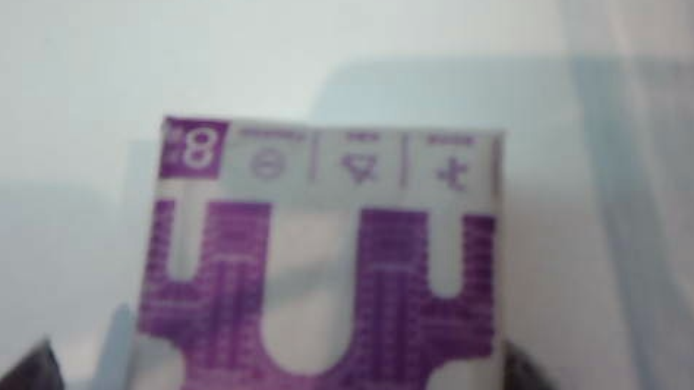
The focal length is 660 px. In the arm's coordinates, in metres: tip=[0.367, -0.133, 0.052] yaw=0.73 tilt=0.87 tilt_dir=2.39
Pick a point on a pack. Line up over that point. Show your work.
Pack: pixel (327, 288)
Going straight down, the gripper lands at: (273, 365)
Offset right in the picture ≈ 0.008 m
Offset up in the picture ≈ 0.010 m
Picture right, in the arm's axes = (cos(yaw), sin(yaw)) = (cos(0.73), sin(0.73)) = (0.745, 0.667)
Picture up, in the arm's axes = (-sin(yaw), cos(yaw)) = (-0.667, 0.745)
Move = offset right * picture right + offset up * picture up = 0.008 * (0.745, 0.667) + 0.010 * (-0.667, 0.745) = (-0.001, 0.013) m
Target = tip + move = (0.367, -0.133) + (-0.001, 0.013) = (0.366, -0.120) m
Distance to move = sqrt((-0.001)^2 + 0.013^2) = 0.013 m
Lined up to begin with (within 0.02 m)? 0.013 < 0.02, so yes
